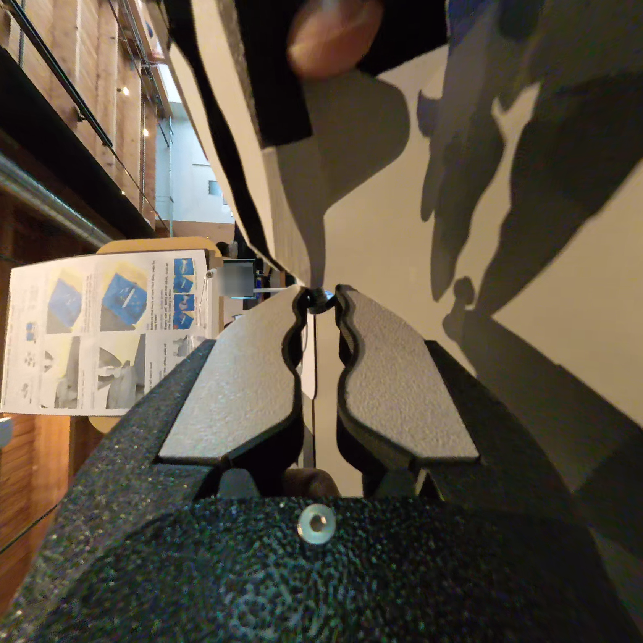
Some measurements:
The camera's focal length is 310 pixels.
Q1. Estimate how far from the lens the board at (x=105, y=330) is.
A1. It's about 0.542 m away.

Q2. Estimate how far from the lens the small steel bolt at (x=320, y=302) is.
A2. It's about 0.133 m away.

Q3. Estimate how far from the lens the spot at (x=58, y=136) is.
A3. It's about 2.694 m away.

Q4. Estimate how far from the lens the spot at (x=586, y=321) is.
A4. It's about 0.091 m away.

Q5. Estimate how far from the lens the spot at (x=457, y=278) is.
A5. It's about 0.147 m away.

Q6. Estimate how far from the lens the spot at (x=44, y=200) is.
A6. It's about 2.766 m away.

